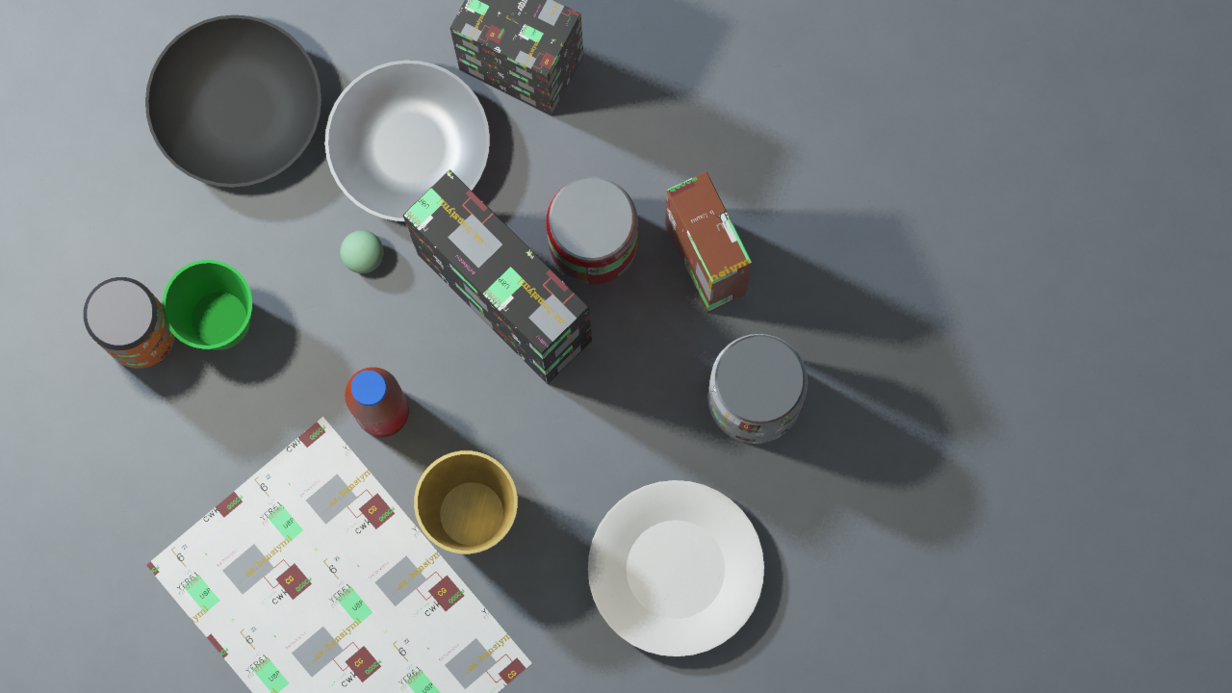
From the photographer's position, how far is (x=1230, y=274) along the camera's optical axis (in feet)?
9.797

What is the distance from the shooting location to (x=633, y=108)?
3.012m

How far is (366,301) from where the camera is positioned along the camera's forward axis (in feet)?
9.798

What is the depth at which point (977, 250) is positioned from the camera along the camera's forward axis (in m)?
2.991

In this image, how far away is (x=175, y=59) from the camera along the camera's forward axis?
299.4 centimetres

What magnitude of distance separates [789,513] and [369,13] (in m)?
0.610

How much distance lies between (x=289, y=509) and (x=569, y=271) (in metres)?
0.336

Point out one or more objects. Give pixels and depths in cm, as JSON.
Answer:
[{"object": "jar", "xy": [757, 388], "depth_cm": 284.5}, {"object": "cup", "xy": [465, 501], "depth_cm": 295.5}]

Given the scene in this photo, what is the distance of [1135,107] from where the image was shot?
301.0 cm

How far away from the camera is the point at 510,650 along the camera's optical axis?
293.8 centimetres

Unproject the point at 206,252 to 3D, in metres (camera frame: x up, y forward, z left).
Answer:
(0.087, 2.994, 0.379)

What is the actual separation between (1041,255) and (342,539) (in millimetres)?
695

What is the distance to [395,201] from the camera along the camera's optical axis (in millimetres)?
2988

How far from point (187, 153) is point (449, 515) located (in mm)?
414

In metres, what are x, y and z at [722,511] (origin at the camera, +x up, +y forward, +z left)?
(-0.150, 2.941, -0.097)
